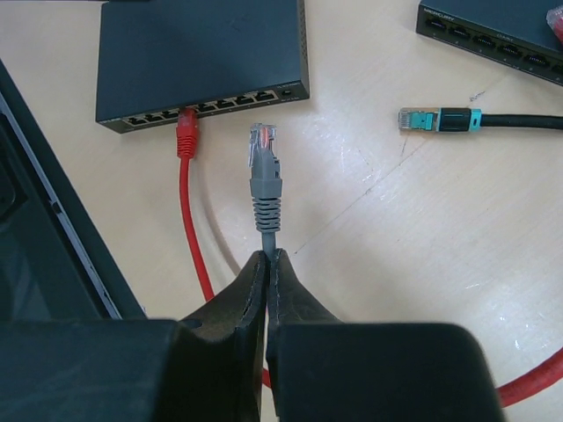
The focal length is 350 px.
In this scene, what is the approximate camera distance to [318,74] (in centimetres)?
23.1

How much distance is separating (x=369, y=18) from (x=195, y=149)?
146mm

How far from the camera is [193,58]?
236 millimetres

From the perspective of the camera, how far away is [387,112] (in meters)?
0.213

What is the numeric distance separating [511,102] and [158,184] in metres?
0.233

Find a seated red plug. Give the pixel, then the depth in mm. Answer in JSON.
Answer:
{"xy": [185, 135], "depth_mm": 238}

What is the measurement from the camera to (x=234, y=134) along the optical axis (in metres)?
0.245

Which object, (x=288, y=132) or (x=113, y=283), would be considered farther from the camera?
(x=113, y=283)

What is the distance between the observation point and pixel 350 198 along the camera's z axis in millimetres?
213

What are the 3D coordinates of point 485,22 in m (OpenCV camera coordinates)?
(0.105, -0.099, 0.178)

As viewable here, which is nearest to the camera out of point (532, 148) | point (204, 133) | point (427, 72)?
point (532, 148)

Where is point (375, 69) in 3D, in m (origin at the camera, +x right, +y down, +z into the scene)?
(0.058, -0.092, 0.219)

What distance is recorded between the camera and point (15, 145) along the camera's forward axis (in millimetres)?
314

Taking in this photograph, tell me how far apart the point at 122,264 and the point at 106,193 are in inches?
2.31

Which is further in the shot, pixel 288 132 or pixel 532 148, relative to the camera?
pixel 288 132

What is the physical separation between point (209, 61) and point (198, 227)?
113mm

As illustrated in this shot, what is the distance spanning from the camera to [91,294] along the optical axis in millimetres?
265

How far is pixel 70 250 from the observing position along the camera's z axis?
27.9 centimetres

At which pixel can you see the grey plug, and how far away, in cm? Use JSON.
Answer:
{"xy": [265, 167], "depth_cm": 13.7}

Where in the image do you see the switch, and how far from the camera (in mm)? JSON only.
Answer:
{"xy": [202, 61], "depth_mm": 233}
